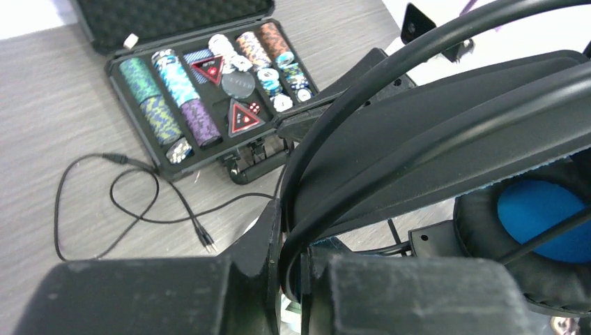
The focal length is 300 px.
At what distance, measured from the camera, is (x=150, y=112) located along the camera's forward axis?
17.89 inches

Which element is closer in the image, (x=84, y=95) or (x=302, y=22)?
(x=84, y=95)

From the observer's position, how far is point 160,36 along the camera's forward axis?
50.3 centimetres

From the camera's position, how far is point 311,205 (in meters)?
0.101

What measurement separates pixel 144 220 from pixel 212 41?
1.076 ft

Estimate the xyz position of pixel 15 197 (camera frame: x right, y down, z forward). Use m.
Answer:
(-0.392, 0.039, 0.418)

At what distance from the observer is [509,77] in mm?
83

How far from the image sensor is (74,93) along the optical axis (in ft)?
1.573

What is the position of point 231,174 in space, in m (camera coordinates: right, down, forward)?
(-0.110, 0.009, 0.517)

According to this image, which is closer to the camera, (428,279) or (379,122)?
(428,279)

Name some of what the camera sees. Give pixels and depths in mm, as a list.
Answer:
- table [133, 202]: 473 mm

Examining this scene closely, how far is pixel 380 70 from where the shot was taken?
8.4 centimetres

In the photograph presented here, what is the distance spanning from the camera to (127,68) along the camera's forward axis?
457mm

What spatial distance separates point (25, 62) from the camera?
1.524 ft

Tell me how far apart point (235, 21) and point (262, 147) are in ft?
0.809

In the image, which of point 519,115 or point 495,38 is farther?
point 495,38

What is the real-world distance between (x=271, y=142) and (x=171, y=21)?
269 millimetres

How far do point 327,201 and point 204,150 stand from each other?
43.5 cm
